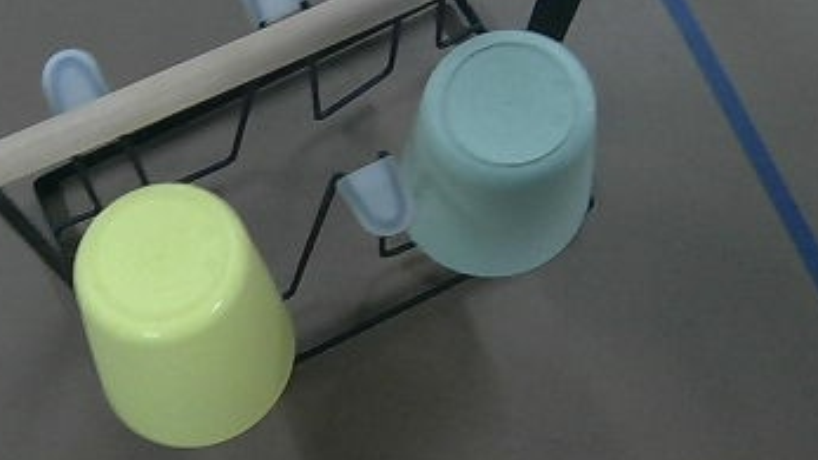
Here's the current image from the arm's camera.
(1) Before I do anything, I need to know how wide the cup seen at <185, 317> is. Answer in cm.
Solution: 6.6 cm
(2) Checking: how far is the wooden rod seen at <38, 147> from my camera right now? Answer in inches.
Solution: 13.8 in
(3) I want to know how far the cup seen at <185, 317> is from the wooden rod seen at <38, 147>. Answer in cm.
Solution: 7.2 cm
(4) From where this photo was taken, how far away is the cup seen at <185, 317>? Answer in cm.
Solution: 34.9 cm
